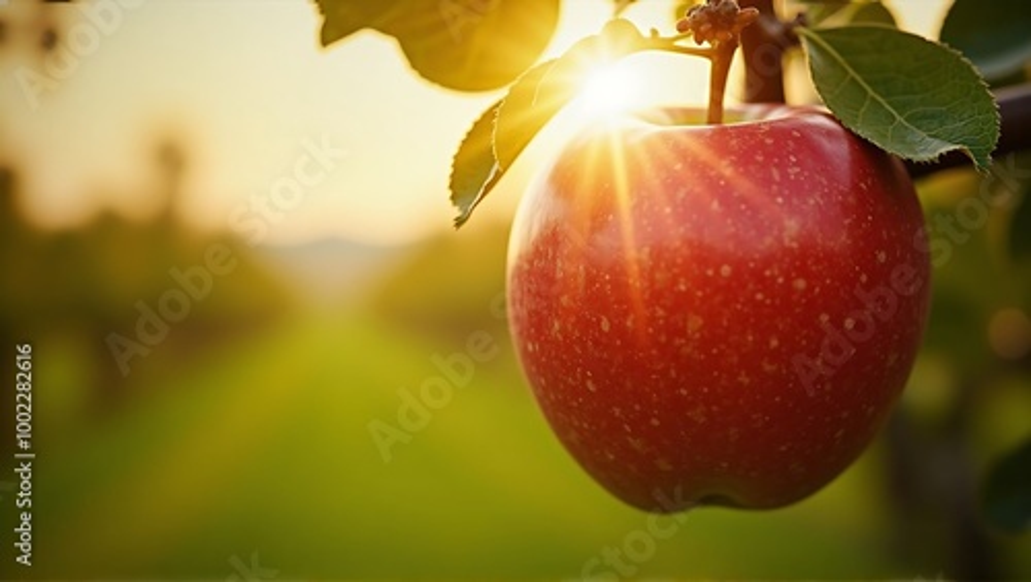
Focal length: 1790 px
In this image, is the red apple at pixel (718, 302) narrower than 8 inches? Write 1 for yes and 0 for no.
1
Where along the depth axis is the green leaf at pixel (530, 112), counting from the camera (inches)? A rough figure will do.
13 inches
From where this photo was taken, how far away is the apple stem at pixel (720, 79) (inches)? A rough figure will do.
14 inches
